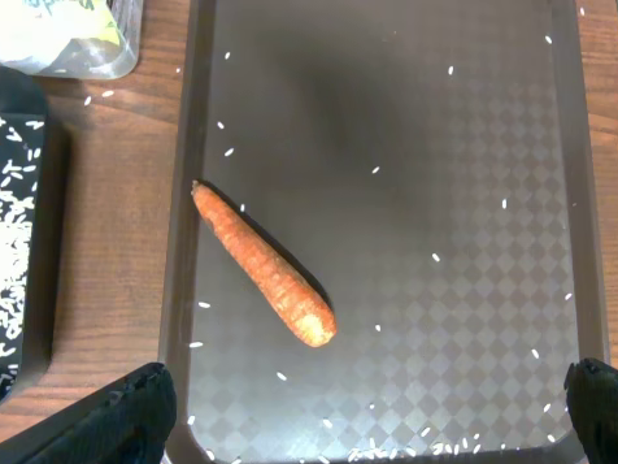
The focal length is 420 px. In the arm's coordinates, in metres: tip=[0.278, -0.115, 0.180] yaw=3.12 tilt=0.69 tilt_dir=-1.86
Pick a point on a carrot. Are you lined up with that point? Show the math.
Carrot: pixel (296, 303)
Spot straight below the gripper: (306, 344)
Gap right in the image ≈ -0.008 m
Gap up in the image ≈ 0.024 m
Image right, in the arm's axes = (cos(yaw), sin(yaw)) = (cos(3.12), sin(3.12)) = (-1.000, 0.022)
Image up, in the arm's axes = (-sin(yaw), cos(yaw)) = (-0.022, -1.000)
Move = gap right × image right + gap up × image up = -0.008 × (-1.000, 0.022) + 0.024 × (-0.022, -1.000) = (0.007, -0.024) m
Target = tip + move = (0.278, -0.115) + (0.007, -0.024) = (0.285, -0.139) m
Distance to move = √(0.007² + (-0.024)²) = 0.025 m
Lined up (within 0.02 m)? 0.025 ≥ 0.02, so no
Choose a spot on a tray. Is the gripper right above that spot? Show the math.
Tray: pixel (383, 125)
Spot straight below the gripper: (306, 344)
Gap right in the image ≈ 0.052 m
Gap up in the image ≈ 0.155 m
Image right, in the arm's axes = (cos(yaw), sin(yaw)) = (cos(3.12), sin(3.12)) = (-1.000, 0.022)
Image up, in the arm's axes = (-sin(yaw), cos(yaw)) = (-0.022, -1.000)
Move = gap right × image right + gap up × image up = 0.052 × (-1.000, 0.022) + 0.155 × (-0.022, -1.000) = (-0.055, -0.154) m
Target = tip + move = (0.278, -0.115) + (-0.055, -0.154) = (0.223, -0.269) m
Distance to move = √((-0.055)² + (-0.154)²) = 0.164 m
Lined up (within 0.02 m)? 0.164 ≥ 0.02, so no
